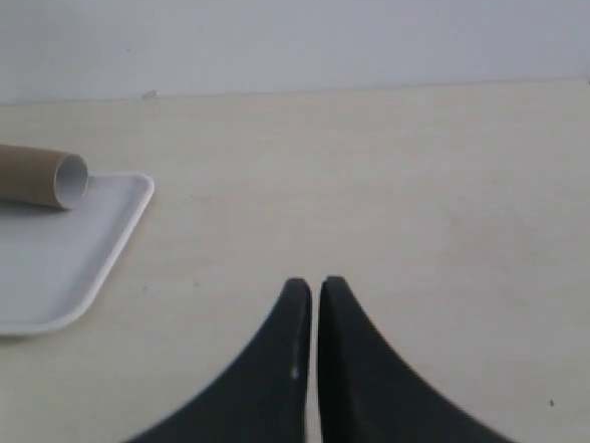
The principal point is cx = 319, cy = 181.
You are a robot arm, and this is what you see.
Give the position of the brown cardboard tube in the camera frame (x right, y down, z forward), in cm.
-25.4, -0.5, 44.8
